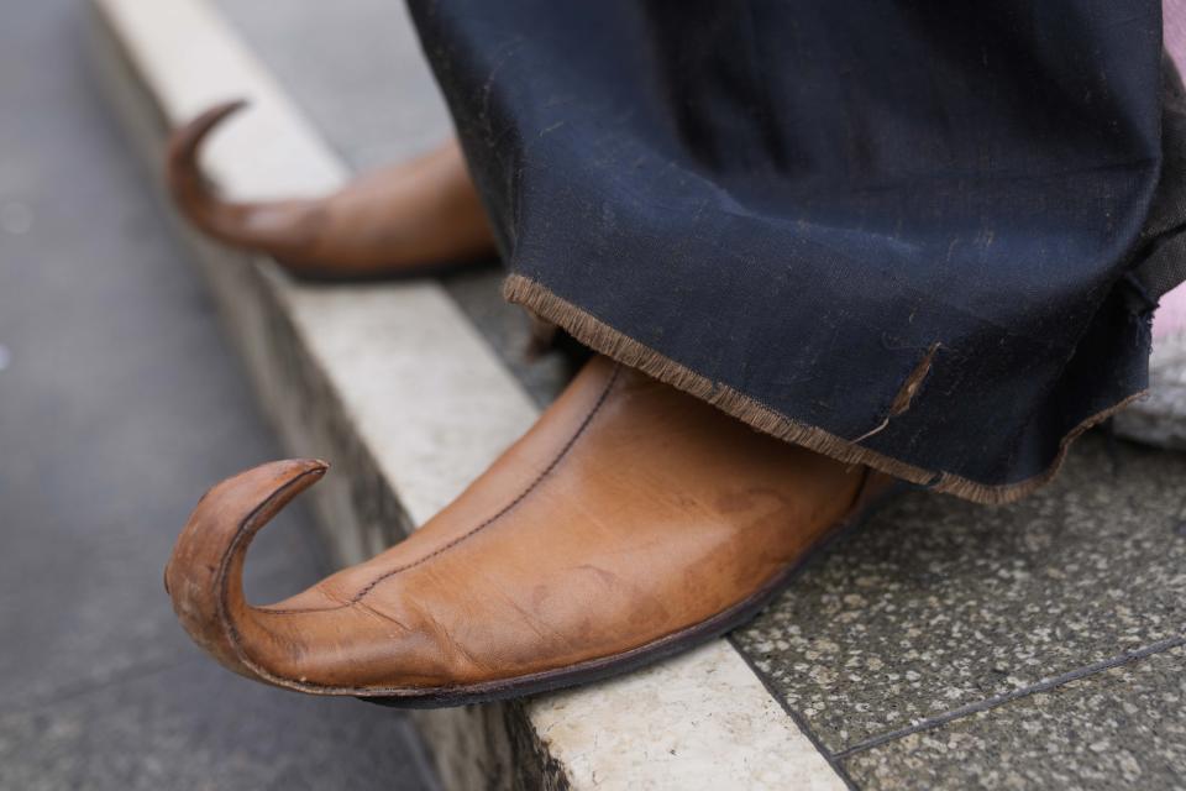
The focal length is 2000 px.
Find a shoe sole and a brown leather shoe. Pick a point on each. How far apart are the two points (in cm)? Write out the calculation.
Shoe sole: pixel (636, 653), depth: about 70.2 cm
Brown leather shoe: pixel (531, 555), depth: about 69.4 cm
Gap in the image plane: about 5.1 cm
Depth gap = 70.2 - 69.4 = 0.8 cm
Total distance = sqrt(gap in the image plane^2 + depth gap^2) = sqrt(5.1^2 + 0.8^2) = 5.2 cm
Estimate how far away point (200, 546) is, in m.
0.621
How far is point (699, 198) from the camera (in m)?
0.708
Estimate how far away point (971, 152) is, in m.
0.721
